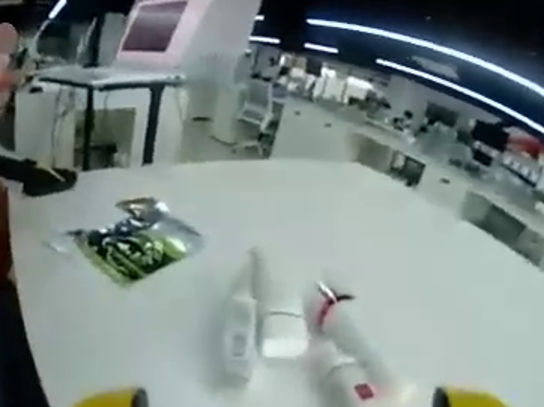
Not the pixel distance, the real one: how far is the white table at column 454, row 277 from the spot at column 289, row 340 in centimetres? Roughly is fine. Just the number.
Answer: 43
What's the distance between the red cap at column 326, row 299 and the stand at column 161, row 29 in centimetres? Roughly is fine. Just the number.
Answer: 80
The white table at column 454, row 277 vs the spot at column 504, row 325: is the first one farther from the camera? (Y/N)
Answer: Y
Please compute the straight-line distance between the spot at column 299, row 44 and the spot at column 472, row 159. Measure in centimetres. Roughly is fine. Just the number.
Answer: 340
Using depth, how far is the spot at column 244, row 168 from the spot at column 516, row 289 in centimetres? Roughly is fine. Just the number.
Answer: 72
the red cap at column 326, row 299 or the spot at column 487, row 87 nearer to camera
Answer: red cap at column 326, row 299
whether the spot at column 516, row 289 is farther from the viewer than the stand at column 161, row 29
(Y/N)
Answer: N
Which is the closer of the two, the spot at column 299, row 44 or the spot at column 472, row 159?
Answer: spot at column 472, row 159
